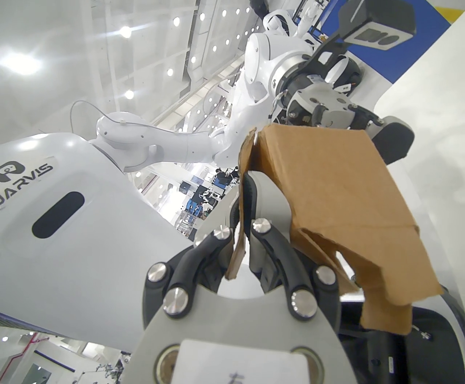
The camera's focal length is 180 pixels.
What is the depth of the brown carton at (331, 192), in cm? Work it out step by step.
Actual size ~ 13.2 cm
Edges: (279, 125), (415, 300)
Apparent size = sqrt((415 - 279)**2 + (300 - 125)**2) = 222 px
Distance from the camera = focal length * actual size / apparent size = 180 * 13.2 / 222 = 10.7 cm
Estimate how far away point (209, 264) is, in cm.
7.5
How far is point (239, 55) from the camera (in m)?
6.75
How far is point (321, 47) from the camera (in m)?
0.20
